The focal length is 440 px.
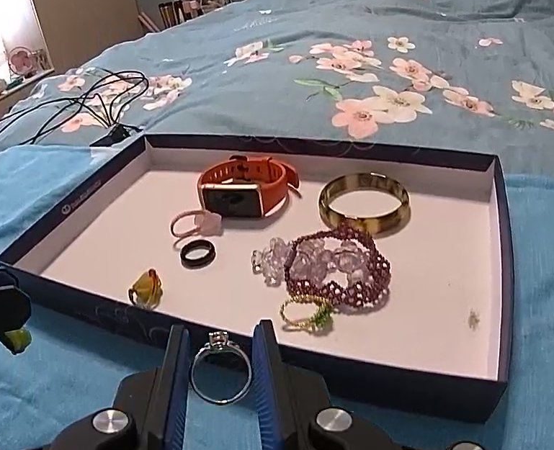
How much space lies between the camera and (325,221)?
0.29 m

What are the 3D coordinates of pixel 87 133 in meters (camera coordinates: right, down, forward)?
(-0.356, -0.177, 0.775)

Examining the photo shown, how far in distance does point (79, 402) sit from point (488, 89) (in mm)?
764

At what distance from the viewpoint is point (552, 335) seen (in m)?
0.19

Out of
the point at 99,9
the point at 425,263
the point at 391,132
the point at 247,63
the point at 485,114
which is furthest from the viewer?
the point at 99,9

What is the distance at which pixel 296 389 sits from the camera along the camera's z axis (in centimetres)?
9.3

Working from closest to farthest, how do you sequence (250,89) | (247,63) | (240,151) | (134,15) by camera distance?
(240,151) → (250,89) → (247,63) → (134,15)

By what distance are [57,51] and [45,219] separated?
7.969 ft

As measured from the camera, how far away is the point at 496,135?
1.652ft

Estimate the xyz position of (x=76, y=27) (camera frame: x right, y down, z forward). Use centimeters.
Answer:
(-117.0, -120.9, 227.6)

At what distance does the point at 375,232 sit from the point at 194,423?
158mm

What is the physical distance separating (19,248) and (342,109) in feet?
1.40

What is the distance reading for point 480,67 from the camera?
78.9 cm

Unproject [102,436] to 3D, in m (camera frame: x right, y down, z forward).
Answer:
(-0.031, 0.039, 0.070)

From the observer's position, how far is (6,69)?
2.16m

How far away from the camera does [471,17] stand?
1.20 m

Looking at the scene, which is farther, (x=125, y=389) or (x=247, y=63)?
(x=247, y=63)

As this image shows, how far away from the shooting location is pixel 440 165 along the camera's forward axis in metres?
0.30

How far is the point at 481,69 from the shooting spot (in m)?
0.78

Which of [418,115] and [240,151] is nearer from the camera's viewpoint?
[240,151]

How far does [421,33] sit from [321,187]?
79.3 centimetres

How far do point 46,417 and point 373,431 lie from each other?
18.1cm

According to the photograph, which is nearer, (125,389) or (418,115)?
(125,389)
